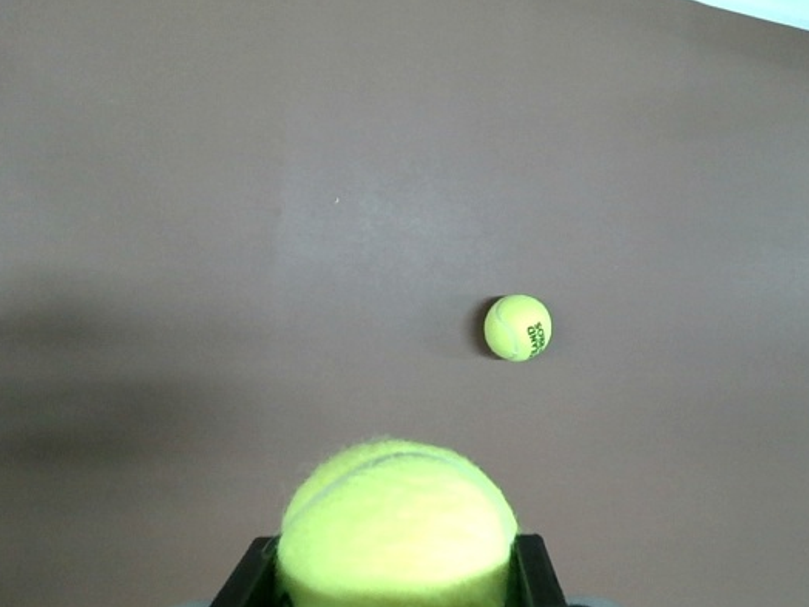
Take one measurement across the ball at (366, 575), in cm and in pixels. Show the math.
True span ≈ 5.4 cm
Edges: (277, 575), (510, 575)
Span in pixels = 510 - 277 = 233 px
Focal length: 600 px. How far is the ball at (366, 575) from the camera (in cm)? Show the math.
Distance from the camera = focal length · true span / span in pixels = 600 · 5.4 / 233 = 13.9 cm
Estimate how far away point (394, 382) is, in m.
0.618
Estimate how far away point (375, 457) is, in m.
0.147
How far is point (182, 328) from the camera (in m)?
0.556
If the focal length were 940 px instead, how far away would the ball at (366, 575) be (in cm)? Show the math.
Distance from the camera = focal length · true span / span in pixels = 940 · 5.4 / 233 = 21.8 cm
